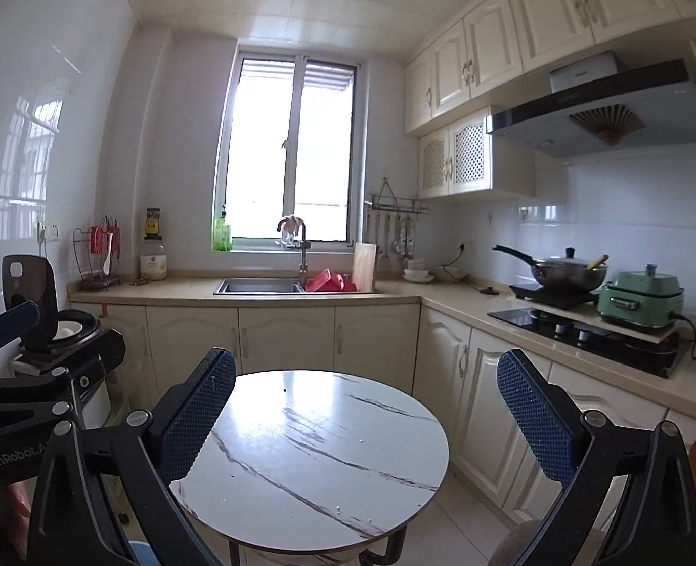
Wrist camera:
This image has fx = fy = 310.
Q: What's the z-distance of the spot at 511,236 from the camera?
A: 5.0 ft
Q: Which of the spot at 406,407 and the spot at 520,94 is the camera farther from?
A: The spot at 520,94
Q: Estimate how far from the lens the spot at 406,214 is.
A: 6.4 ft
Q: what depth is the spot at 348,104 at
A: 6.1 ft
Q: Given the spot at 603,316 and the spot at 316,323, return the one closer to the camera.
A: The spot at 603,316
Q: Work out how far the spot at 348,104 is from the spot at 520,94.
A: 4.0 ft
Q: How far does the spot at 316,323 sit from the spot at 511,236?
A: 3.7 ft
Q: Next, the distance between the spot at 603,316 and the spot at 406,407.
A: 2.0 ft
